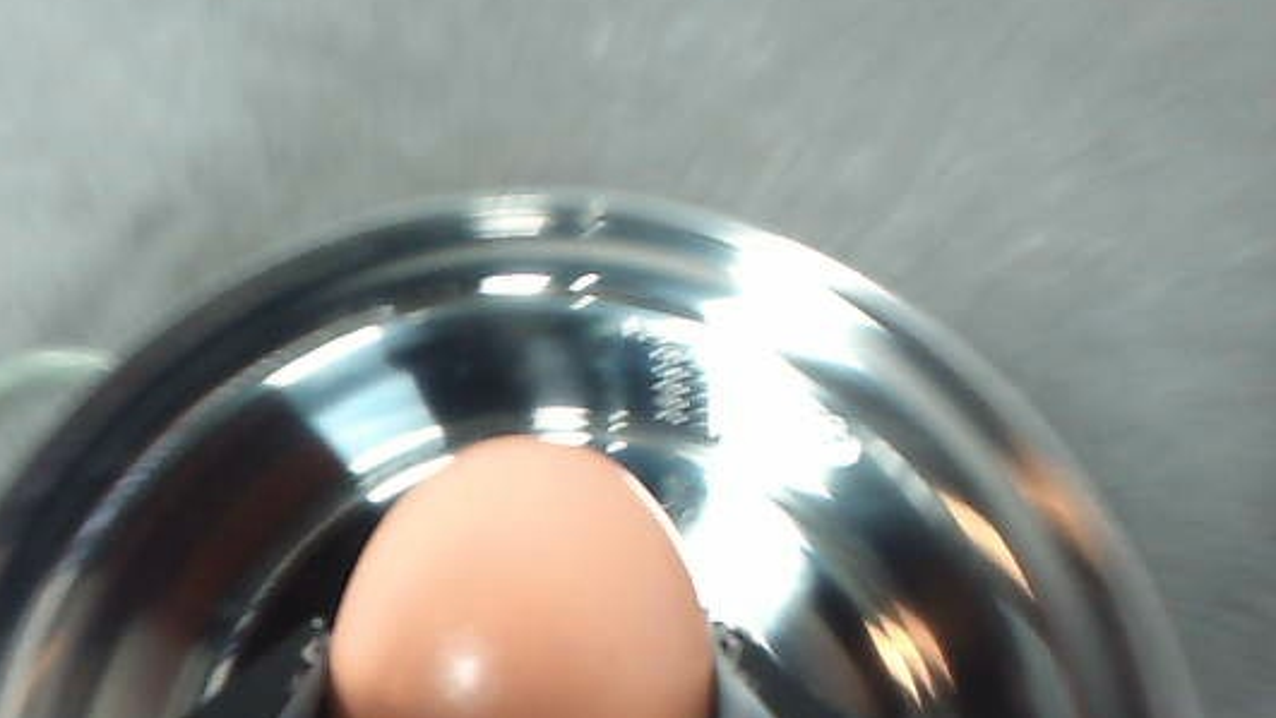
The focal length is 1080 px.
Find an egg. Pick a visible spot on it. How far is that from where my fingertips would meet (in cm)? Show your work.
Where the fingertips would meet: at (530, 649), depth ≈ 13.4 cm
Egg: at (525, 654), depth ≈ 10.4 cm
Forward = object depth − fingertip depth = 10.4 − 13.4 = -3.0 cm
Right of the fingertips ≈ 0.0 cm
Down from the fingertips ≈ -0.5 cm
Straight-line distance = √(forward² + right² + down²) = √((-3.0)² + 0.0² + (-0.5)²) = 3.0 cm
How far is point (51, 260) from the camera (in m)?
0.42
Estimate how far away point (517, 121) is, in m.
0.42
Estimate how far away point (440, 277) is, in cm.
23.2
